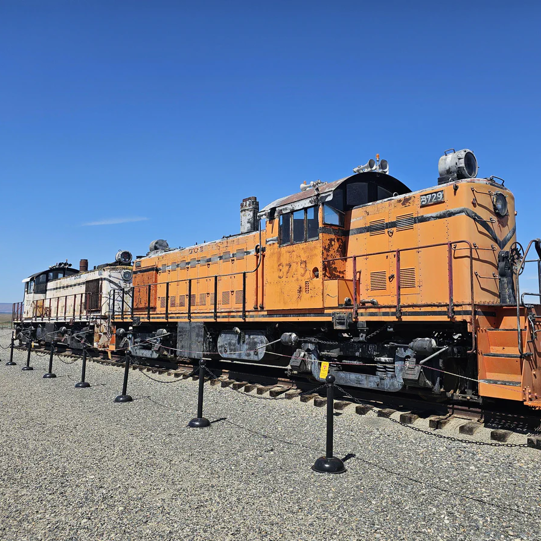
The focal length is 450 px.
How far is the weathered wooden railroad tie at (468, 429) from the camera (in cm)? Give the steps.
Edges: (458, 427), (479, 427)
True size ≈ 29.3 cm
Apparent size = 479 - 458 = 21 px
Depth = focal length · true size / apparent size = 450 · 29.3 / 21 = 627.9 cm
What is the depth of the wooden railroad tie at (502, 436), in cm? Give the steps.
Edges: (490, 432), (510, 436)
True size ≈ 27.5 cm
Apparent size = √((510 - 490)² + (436 - 432)²) = 20 px
Depth = focal length · true size / apparent size = 450 · 27.5 / 20 = 618.8 cm
